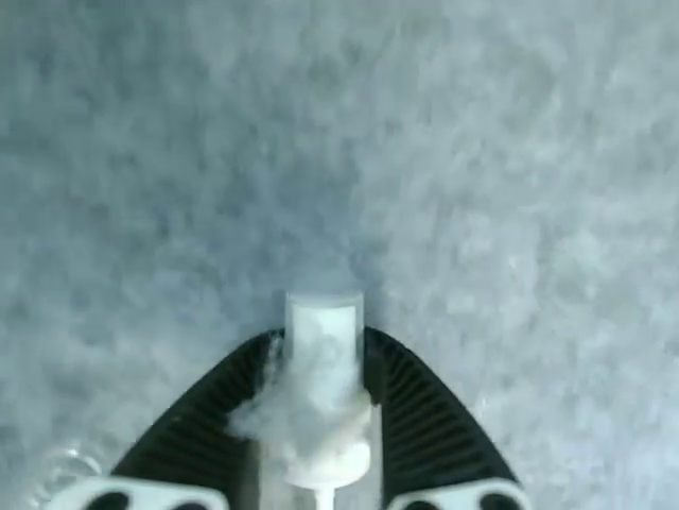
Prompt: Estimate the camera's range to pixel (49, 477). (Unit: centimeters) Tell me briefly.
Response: Pixel (49, 477) has a depth from the camera of 12.6 cm.

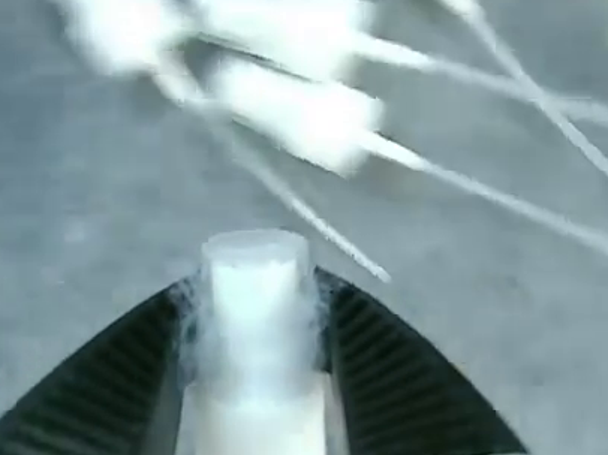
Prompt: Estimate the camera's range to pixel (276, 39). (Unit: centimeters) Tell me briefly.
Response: Pixel (276, 39) has a depth from the camera of 16.2 cm.

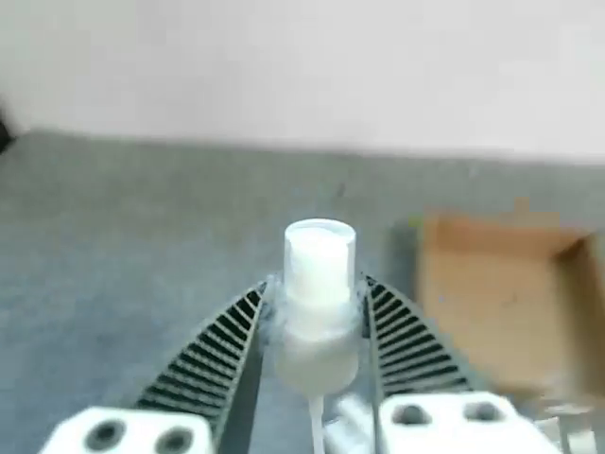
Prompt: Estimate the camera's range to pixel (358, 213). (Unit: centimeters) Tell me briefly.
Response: Pixel (358, 213) has a depth from the camera of 45.7 cm.

